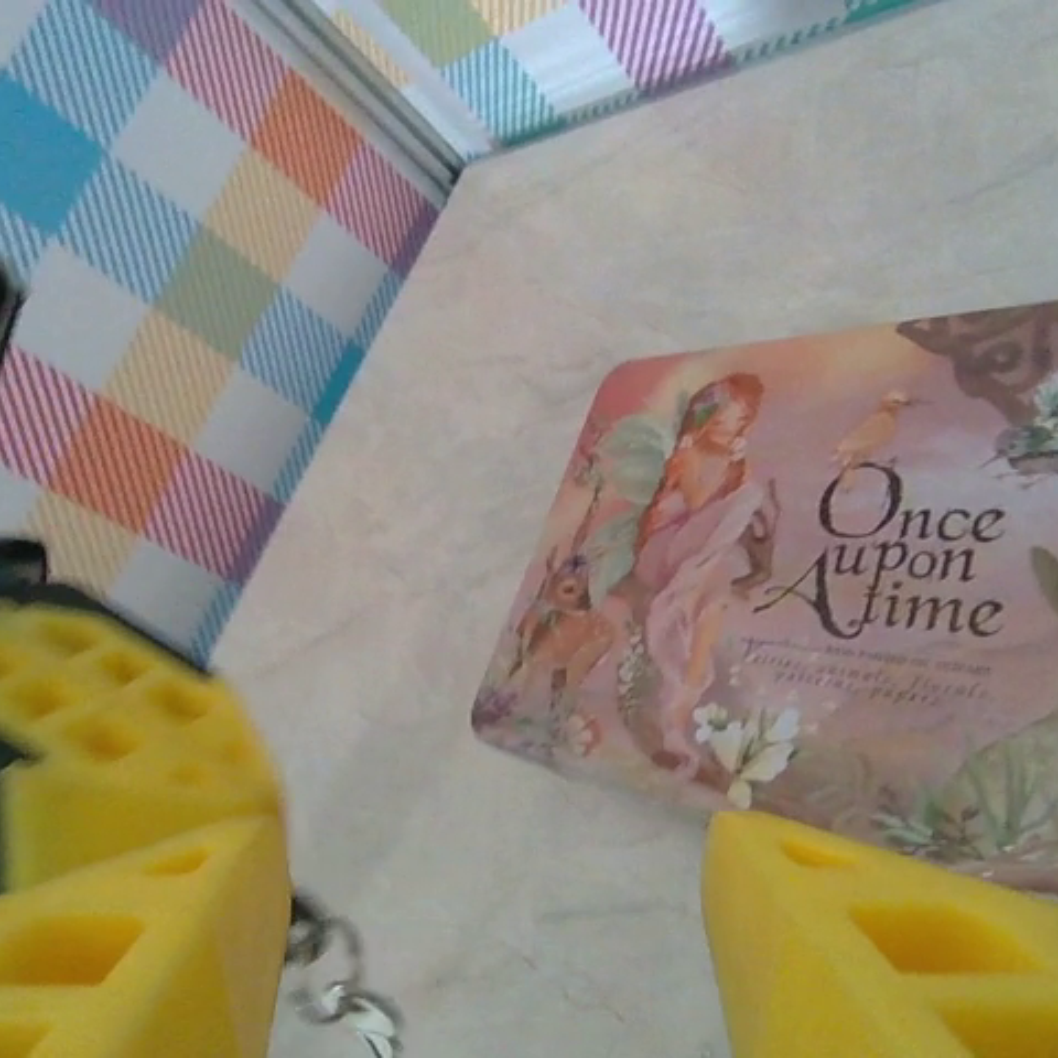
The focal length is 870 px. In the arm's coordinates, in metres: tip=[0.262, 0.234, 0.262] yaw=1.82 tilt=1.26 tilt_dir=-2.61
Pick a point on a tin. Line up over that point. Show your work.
Tin: pixel (887, 571)
Going straight down, the gripper lands: right of the image
Offset right in the image ≈ 0.015 m (measured parallel to the ground, though from here the point appears left of the landing spot)
Offset up in the image ≈ 0.124 m
Image right, in the arm's axes = (cos(yaw), sin(yaw)) = (cos(1.82), sin(1.82)) = (-0.247, 0.969)
Image up, in the arm's axes = (-sin(yaw), cos(yaw)) = (-0.969, -0.247)
Move = offset right * image right + offset up * image up = 0.015 * (-0.247, 0.969) + 0.124 * (-0.969, -0.247) = (-0.124, -0.016) m
Goal = tip + move = (0.262, 0.234) + (-0.124, -0.016) = (0.138, 0.218) m
Length of the move = sqrt((-0.124)^2 + (-0.016)^2) = 0.125 m
Lined up to begin with (within 0.02 m)? 0.125 >= 0.02, so no
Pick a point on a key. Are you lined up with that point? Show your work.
Key: pixel (322, 970)
Going straight down, the gripper lands: right of the image
Offset right in the image ≈ -0.336 m
Offset up in the image ≈ 0.081 m
Image right, in the arm's axes = (cos(yaw), sin(yaw)) = (cos(1.82), sin(1.82)) = (-0.247, 0.969)
Image up, in the arm's axes = (-sin(yaw), cos(yaw)) = (-0.969, -0.247)
Move = offset right * image right + offset up * image up = -0.336 * (-0.247, 0.969) + 0.081 * (-0.969, -0.247) = (0.005, -0.346) m
Goal = tip + move = (0.262, 0.234) + (0.005, -0.346) = (0.267, -0.112) m
Length of the move = sqrt(0.005^2 + (-0.346)^2) = 0.346 m
Lined up (within 0.02 m)? 0.346 >= 0.02, so no
